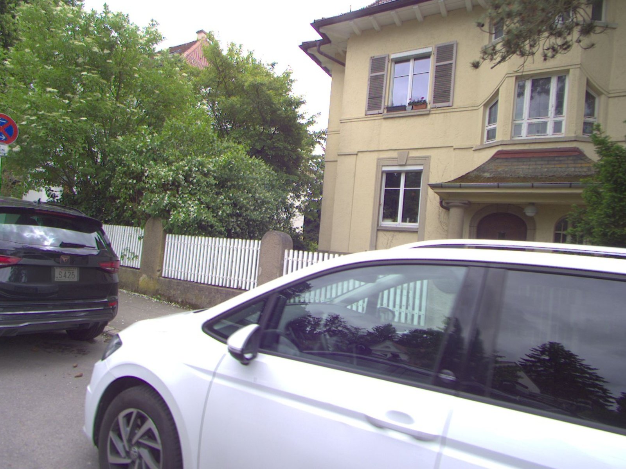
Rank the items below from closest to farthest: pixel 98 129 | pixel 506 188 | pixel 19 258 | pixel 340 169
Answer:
pixel 19 258 < pixel 98 129 < pixel 506 188 < pixel 340 169

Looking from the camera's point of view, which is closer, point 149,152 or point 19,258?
point 19,258

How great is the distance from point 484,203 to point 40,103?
10022mm

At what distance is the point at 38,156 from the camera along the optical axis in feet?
25.8

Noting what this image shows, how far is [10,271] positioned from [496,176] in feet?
30.5

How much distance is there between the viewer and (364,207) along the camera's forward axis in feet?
39.5

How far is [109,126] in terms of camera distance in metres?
10.1

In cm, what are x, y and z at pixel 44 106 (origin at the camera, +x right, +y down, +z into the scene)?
(-531, -242, 756)

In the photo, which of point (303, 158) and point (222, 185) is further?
point (303, 158)

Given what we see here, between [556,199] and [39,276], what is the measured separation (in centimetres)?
930

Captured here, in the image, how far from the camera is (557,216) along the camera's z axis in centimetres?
920

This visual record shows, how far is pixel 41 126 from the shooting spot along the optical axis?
750 cm

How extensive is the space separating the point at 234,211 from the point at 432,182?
5.90 m

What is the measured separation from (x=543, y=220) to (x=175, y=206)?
8.44 m

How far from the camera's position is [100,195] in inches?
354

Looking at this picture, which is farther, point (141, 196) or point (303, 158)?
point (303, 158)

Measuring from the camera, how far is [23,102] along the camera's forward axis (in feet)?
29.4

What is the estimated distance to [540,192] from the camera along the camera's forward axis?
8.41 meters

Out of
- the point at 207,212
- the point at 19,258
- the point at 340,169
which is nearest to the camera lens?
the point at 19,258

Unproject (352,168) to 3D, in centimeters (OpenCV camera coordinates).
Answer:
(123, -202, 1230)

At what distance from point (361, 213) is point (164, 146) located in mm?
6213

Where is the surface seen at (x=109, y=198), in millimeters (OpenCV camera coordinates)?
(-5019, -848, 9450)

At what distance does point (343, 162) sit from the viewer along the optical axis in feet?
40.9
